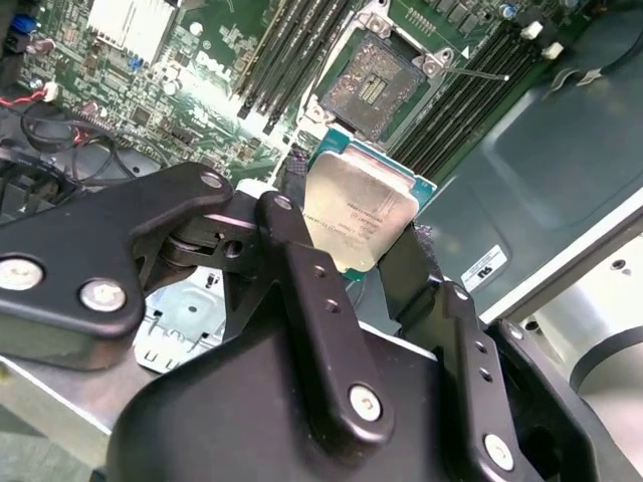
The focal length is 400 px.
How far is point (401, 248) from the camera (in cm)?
14.8
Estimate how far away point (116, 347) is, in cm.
6.1
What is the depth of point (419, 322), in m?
0.12
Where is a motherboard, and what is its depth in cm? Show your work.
Pixel: (224, 82)
Endpoints: (60, 90), (524, 90)
Size in pixels = 524 - 60 = 464 px
Actual size ≈ 33.6 cm
Distance from the camera = focal length · actual size / size in pixels = 400 · 33.6 / 464 = 29.0 cm
